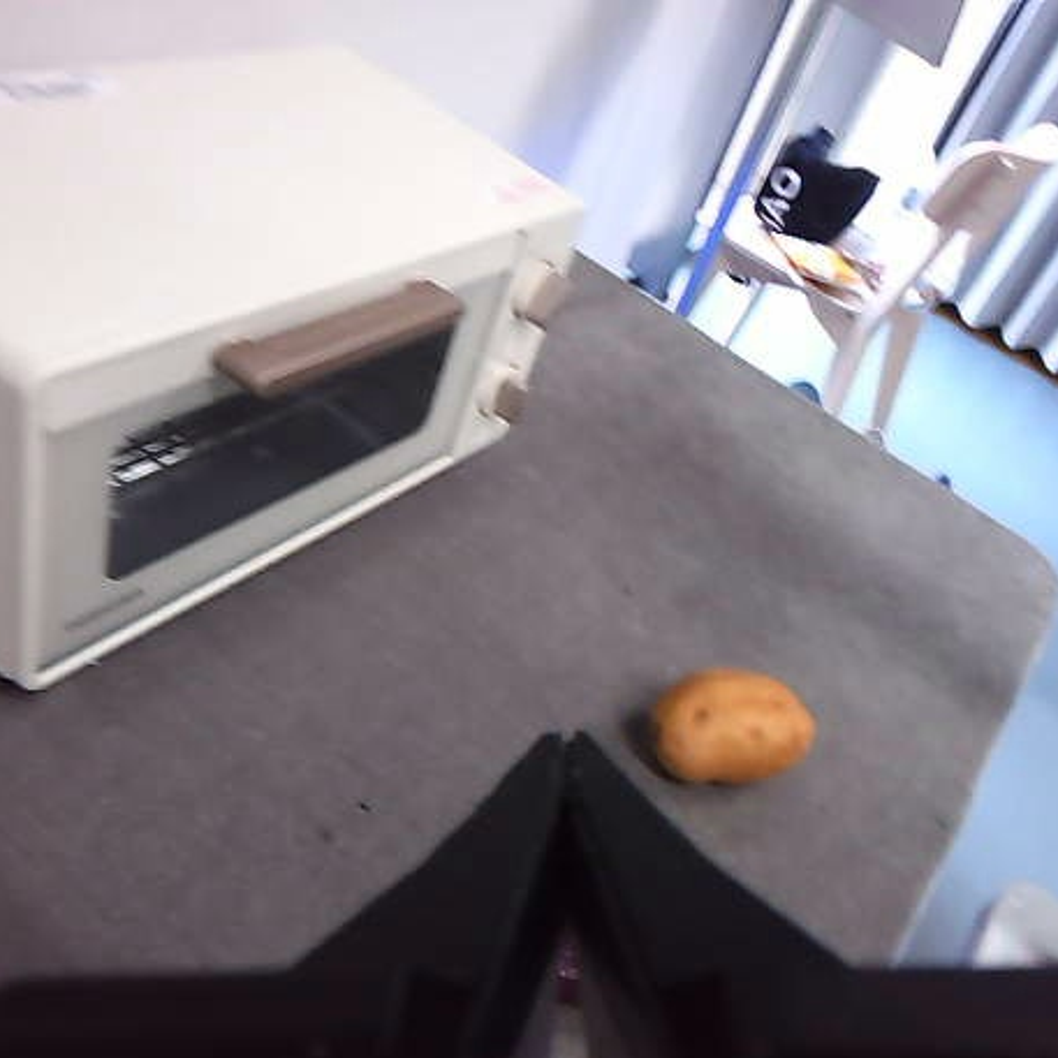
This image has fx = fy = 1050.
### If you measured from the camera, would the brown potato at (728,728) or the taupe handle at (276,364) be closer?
the taupe handle

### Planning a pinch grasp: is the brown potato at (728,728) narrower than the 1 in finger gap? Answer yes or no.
no

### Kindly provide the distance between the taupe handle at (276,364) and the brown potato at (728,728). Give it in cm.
29.8 cm

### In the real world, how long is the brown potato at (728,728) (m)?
0.091 m

